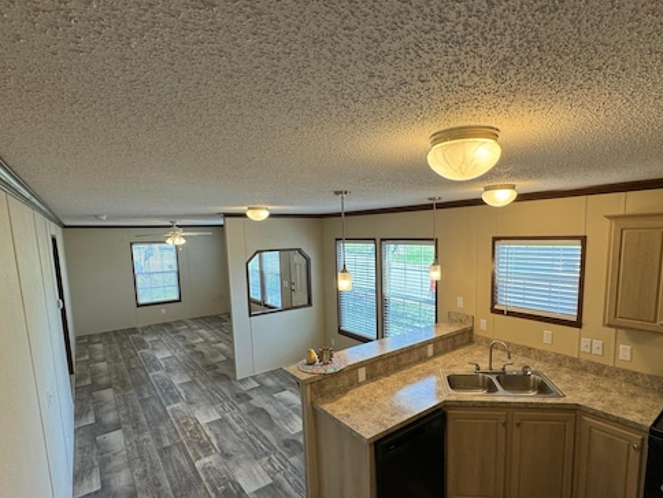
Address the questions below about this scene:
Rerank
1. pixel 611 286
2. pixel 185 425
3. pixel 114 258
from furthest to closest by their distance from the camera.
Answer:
pixel 114 258 > pixel 185 425 > pixel 611 286

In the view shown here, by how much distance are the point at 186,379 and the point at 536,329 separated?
16.3ft

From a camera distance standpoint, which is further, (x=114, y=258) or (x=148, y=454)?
(x=114, y=258)

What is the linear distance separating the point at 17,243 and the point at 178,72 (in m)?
2.15

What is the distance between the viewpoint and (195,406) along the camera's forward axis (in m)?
4.73

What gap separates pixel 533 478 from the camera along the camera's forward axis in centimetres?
250

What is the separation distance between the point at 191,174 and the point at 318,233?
406 cm

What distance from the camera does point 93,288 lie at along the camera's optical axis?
28.4 feet

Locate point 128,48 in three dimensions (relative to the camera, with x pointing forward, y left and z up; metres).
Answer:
(0.74, 0.37, 0.36)

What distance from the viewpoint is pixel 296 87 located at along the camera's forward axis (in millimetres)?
919

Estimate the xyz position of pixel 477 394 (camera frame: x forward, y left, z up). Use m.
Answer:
(2.67, -1.14, -1.13)

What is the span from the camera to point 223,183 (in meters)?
2.48

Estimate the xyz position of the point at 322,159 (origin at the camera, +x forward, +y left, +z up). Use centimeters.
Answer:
(175, 3, 40)

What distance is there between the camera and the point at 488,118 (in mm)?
1122

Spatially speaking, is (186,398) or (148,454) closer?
(148,454)

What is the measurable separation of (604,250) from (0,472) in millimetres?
3693

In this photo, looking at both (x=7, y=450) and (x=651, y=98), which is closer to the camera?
(x=651, y=98)

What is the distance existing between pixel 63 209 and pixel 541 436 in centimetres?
535

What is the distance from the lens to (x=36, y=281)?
9.46 feet

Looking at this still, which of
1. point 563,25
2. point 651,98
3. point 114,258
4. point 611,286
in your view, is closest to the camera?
point 563,25

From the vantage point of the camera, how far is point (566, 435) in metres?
2.43

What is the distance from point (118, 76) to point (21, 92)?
0.31 meters

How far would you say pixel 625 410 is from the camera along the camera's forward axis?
2230mm
